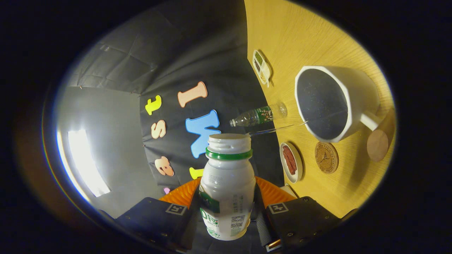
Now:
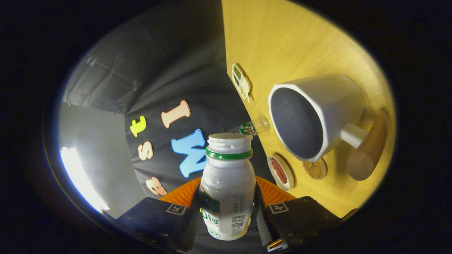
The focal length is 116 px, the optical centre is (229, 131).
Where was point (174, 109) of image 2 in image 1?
[191, 89]
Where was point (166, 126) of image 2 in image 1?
[182, 105]
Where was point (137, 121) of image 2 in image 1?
[152, 100]
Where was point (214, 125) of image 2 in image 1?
[230, 107]
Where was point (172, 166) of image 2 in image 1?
[184, 145]
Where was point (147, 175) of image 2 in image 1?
[157, 154]
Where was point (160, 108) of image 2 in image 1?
[177, 89]
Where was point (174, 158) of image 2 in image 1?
[187, 138]
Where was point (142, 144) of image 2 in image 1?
[156, 123]
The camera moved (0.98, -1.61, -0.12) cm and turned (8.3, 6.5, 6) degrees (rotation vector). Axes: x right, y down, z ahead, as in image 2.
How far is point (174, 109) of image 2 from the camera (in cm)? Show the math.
In image 1: (191, 89)
Lens distortion: too large to triangulate
Estimated depth ≈ 91.5 cm
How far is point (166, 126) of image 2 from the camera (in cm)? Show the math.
In image 1: (182, 105)
Lens distortion: too large to triangulate
Estimated depth ≈ 90.1 cm
